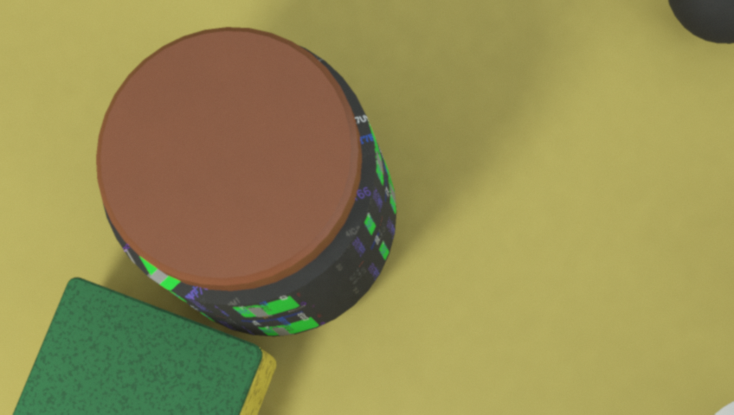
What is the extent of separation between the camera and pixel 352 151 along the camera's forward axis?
1.725 feet

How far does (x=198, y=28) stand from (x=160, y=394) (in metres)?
0.147

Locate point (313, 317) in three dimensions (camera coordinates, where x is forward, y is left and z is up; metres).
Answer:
(0.596, 0.019, -0.038)

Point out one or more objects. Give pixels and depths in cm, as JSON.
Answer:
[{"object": "jar", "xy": [247, 181], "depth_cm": 52.7}]

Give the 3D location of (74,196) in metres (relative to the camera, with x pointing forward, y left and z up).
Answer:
(0.643, 0.110, 0.004)

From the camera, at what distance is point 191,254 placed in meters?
0.524

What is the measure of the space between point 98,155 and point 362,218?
0.085 meters

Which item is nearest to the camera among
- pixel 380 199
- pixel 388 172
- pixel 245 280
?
pixel 245 280

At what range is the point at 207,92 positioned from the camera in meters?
0.534

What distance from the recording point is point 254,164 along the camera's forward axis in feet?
1.731

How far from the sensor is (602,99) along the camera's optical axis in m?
0.629

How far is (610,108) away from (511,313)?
84 millimetres

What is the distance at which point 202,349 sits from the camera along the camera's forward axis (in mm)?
588

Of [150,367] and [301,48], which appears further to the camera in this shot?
[150,367]

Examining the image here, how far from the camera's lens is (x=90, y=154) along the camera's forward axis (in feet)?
2.117

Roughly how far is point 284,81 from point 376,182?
4.7cm

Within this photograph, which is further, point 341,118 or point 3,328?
point 3,328

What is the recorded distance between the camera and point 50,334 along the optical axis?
59.4 cm
